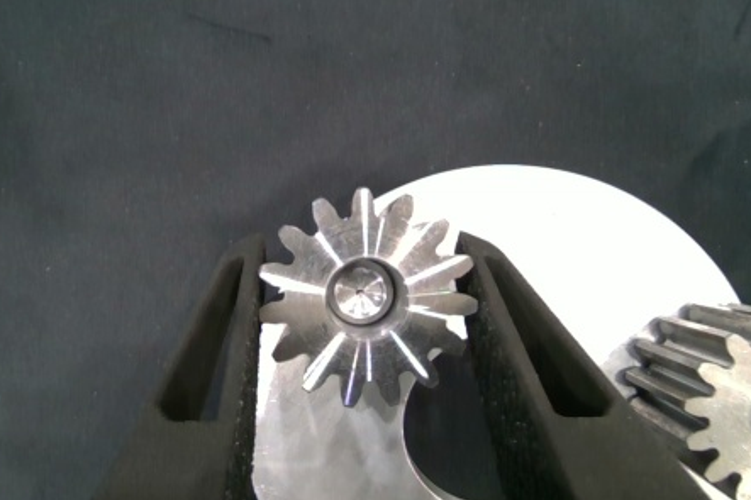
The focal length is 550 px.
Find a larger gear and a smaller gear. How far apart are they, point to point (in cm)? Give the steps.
Larger gear: pixel (370, 302), depth ≈ 10.4 cm
Smaller gear: pixel (734, 380), depth ≈ 12.2 cm
Difference in the image plane ≈ 8.6 cm
Depth difference = 12.2 − 10.4 = 1.8 cm
Distance = √(difference in the image plane² + depth difference²) = √(8.6² + 1.8²) = 8.8 cm
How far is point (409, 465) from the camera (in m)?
0.152
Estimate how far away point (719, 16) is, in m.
0.148
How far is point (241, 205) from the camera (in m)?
0.160
